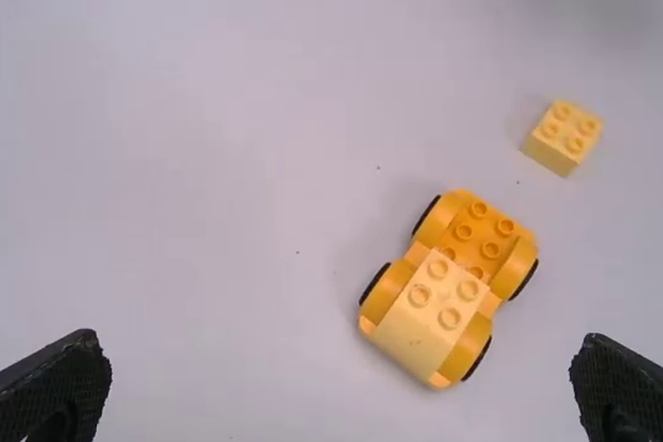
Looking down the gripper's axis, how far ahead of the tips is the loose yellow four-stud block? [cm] 19.3 cm.
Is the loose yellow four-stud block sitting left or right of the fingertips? Right.
